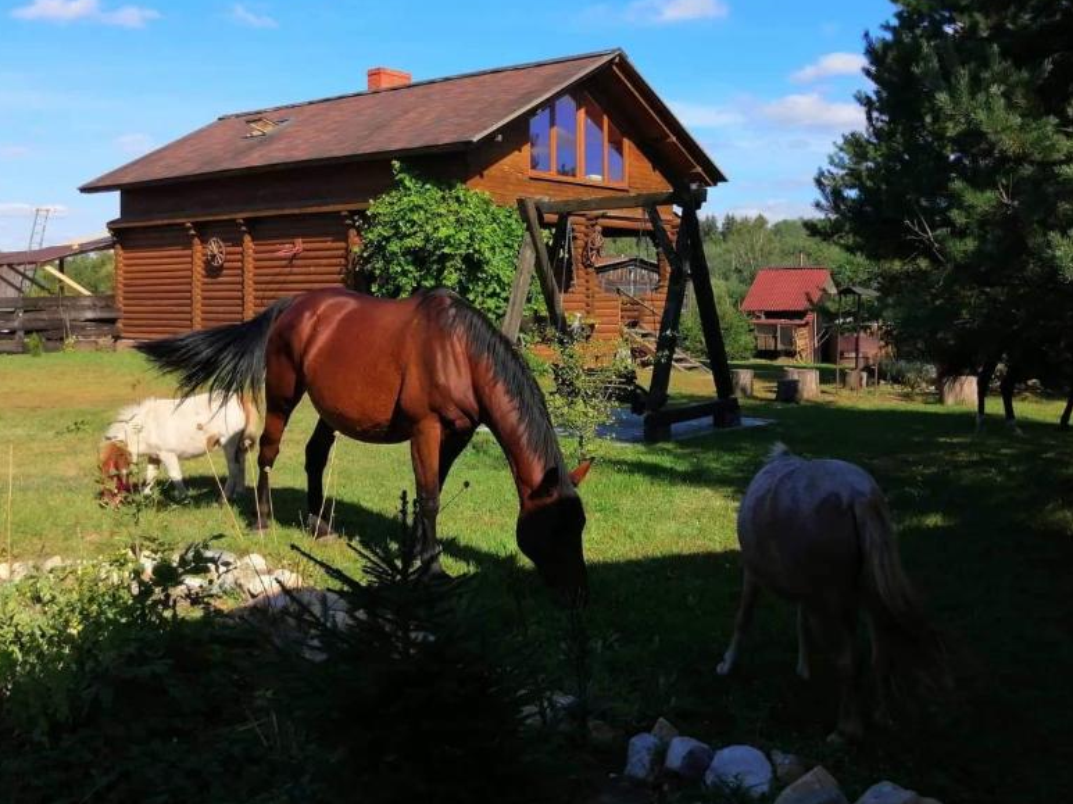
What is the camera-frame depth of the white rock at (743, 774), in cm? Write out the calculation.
Edges: (705, 774), (773, 774)
Real span parallel to the image plane ≈ 25.4 cm
Span in the image = 773 − 705 = 68 px
Focal length ≈ 940 px
Distance from the camera = focal length × real span / span in the image = 940 × 25.4 / 68 = 351.1 cm
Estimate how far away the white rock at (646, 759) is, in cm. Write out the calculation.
Edges: (644, 732), (644, 781)
Real span parallel to the image plane ≈ 18.7 cm
Span in the image = 781 − 732 = 49 px
Distance from the camera = focal length × real span / span in the image = 940 × 18.7 / 49 = 358.7 cm
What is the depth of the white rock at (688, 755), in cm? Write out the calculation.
Edges: (665, 749), (709, 765)
Real span parallel to the image plane ≈ 17.6 cm
Span in the image = √((709 − 665)² + (765 − 749)²) = 47 px
Distance from the camera = focal length × real span / span in the image = 940 × 17.6 / 47 = 352.0 cm
